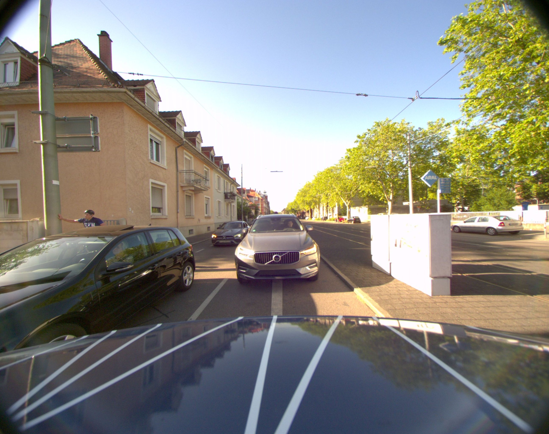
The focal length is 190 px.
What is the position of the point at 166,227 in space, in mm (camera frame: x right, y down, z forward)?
(-7149, 551, 12639)

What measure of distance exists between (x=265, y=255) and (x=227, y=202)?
2441 centimetres

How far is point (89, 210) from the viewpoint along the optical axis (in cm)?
923

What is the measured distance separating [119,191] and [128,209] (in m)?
0.92

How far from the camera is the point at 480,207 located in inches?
969

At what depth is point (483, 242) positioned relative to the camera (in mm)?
10485

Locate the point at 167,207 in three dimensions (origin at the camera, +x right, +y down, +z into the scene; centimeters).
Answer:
(-718, -75, 1282)

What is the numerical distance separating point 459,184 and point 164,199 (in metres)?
60.6

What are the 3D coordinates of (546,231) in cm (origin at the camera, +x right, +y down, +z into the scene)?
(1955, 90, 1389)

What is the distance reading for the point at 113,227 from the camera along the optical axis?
918 cm

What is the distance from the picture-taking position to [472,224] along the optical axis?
15.1 meters

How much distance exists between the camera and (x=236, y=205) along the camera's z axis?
111 ft

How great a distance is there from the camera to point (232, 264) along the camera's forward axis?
13.6ft

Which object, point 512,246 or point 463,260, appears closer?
point 463,260

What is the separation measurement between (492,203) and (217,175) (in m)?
31.2

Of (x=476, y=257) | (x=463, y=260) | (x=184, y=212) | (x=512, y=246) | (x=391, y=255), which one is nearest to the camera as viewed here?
(x=391, y=255)

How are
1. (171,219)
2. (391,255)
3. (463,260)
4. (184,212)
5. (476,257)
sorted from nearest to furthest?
(391,255), (463,260), (476,257), (171,219), (184,212)

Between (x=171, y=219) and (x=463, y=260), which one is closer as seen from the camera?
(x=463, y=260)

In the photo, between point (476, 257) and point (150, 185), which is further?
point (150, 185)

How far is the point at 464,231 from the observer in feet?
52.0

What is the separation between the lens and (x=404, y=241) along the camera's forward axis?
384 centimetres

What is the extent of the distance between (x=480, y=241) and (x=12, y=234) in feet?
66.6

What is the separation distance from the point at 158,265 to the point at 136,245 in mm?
487
